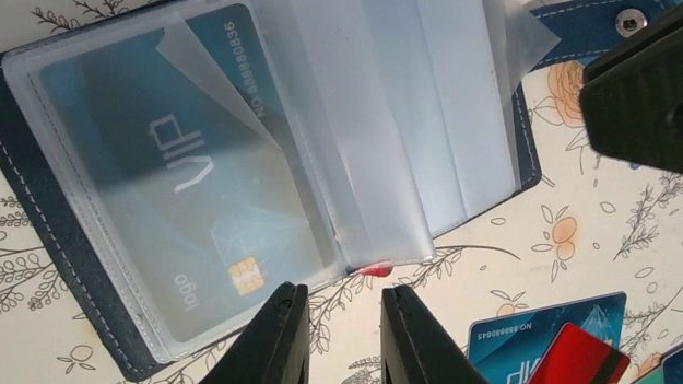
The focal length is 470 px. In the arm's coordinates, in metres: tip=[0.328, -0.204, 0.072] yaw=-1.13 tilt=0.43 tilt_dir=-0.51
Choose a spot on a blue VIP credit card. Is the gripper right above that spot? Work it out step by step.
Blue VIP credit card: pixel (190, 196)
Going straight down, the gripper lands at: (289, 225)
Gap right in the picture ≈ -0.028 m
Gap up in the picture ≈ 0.012 m
Picture right, in the arm's axes = (cos(yaw), sin(yaw)) = (cos(-1.13), sin(-1.13)) = (0.427, -0.904)
Picture up, in the arm's axes = (-sin(yaw), cos(yaw)) = (0.904, 0.427)
Move = gap right × picture right + gap up × picture up = -0.028 × (0.427, -0.904) + 0.012 × (0.904, 0.427) = (-0.001, 0.030) m
New position = tip + move = (0.328, -0.204) + (-0.001, 0.030) = (0.327, -0.174) m
Distance to move = √((-0.001)² + 0.030²) = 0.030 m
Lined up (within 0.02 m)? 0.030 ≥ 0.02, so no
